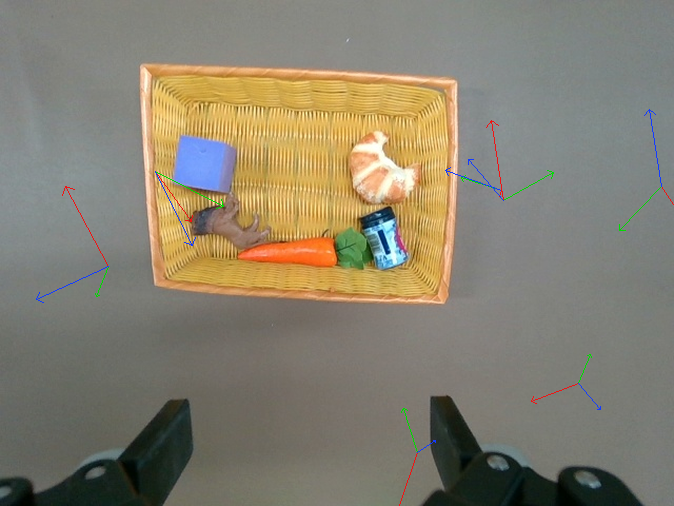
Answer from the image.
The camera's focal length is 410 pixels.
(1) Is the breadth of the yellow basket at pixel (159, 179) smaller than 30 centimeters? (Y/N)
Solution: N.
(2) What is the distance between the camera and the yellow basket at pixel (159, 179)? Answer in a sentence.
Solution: From the look of it, the yellow basket at pixel (159, 179) is 52.7 centimeters from the camera.
